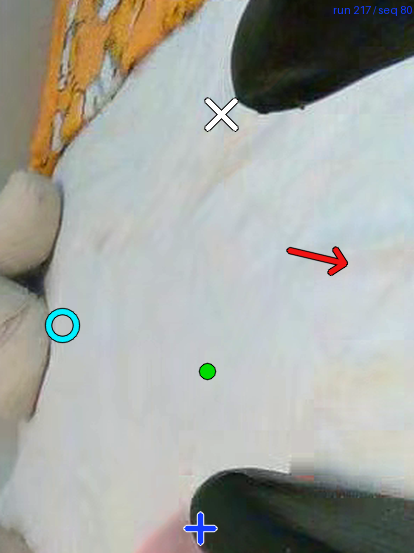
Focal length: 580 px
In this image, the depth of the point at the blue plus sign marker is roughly 9.4 cm.
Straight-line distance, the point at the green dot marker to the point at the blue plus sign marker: 45.0 cm.
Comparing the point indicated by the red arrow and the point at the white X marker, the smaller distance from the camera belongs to the point indicated by the red arrow.
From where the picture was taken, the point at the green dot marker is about 54.2 cm away.
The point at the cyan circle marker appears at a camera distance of 99.4 cm.
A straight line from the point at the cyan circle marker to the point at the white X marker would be 52.9 cm long.
